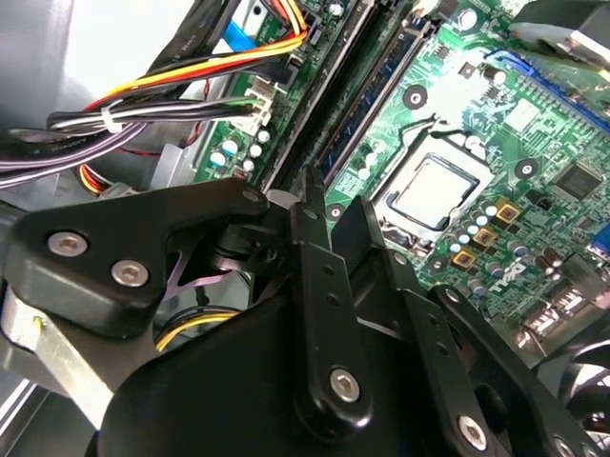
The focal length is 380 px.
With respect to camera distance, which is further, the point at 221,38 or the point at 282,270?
the point at 221,38

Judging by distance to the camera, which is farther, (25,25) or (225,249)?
(25,25)

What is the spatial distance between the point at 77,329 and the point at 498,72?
18.7 centimetres

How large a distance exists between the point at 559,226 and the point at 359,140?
0.445ft

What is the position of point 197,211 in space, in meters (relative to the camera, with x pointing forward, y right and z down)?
(0.096, -0.027, -0.003)

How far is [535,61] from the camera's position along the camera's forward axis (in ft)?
0.49

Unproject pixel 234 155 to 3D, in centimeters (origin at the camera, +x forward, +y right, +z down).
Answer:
(20.1, -3.7, -3.7)

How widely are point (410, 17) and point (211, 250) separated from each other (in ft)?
0.41

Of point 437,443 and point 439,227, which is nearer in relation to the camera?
point 437,443

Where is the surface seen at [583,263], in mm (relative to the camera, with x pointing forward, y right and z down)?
(223, 167, 23)

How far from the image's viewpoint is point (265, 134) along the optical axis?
0.19 meters

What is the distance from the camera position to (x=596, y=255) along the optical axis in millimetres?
226

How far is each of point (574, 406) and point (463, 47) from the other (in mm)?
187

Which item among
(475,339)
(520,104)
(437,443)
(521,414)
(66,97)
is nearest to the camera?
(437,443)

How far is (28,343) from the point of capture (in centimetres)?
7.4

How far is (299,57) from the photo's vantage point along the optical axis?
0.571ft

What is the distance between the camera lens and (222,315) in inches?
8.72

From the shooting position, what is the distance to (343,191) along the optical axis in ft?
0.70

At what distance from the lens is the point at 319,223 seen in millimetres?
119

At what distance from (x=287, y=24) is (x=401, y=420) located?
0.447ft

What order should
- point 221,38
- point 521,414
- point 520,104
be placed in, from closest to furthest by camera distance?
point 521,414 < point 221,38 < point 520,104

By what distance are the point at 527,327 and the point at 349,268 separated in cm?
19.3

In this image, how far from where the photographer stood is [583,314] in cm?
22.9
